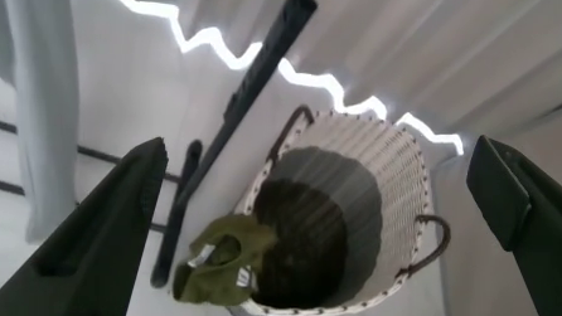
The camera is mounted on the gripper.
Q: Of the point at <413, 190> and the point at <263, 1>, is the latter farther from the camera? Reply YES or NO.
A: YES
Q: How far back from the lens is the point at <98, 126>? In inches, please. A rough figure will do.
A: 43 inches
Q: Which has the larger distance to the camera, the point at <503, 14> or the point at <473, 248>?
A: The point at <473, 248>
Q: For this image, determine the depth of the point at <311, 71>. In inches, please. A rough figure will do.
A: 56 inches
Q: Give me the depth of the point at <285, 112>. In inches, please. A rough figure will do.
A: 54 inches
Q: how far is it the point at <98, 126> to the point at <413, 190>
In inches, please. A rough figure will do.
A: 32 inches
